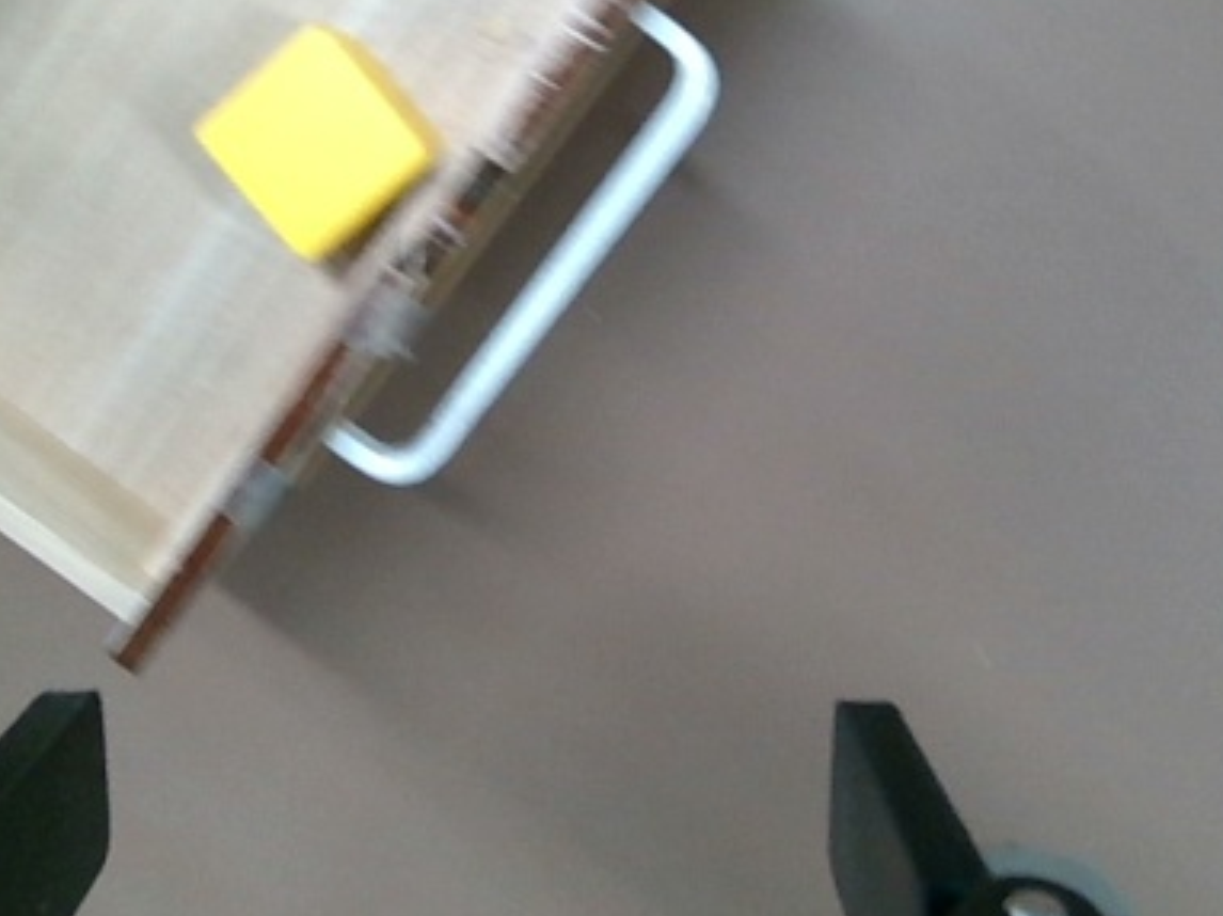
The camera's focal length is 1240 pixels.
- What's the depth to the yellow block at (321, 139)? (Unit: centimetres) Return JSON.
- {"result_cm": 35.3}
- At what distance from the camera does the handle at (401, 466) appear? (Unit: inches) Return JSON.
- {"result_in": 15.1}
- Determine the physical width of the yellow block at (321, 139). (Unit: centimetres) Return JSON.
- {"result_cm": 5.4}
